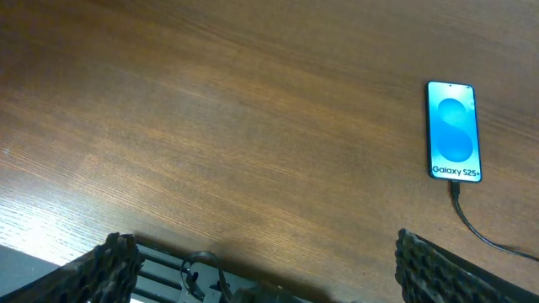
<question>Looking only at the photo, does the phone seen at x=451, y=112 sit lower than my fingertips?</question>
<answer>No.</answer>
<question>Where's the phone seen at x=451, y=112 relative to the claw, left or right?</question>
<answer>Right.</answer>
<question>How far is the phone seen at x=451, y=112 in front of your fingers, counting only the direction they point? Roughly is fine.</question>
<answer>34 centimeters.</answer>
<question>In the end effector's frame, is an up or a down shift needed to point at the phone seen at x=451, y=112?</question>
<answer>Down.</answer>
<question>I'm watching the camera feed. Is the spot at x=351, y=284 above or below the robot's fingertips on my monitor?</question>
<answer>Below.</answer>
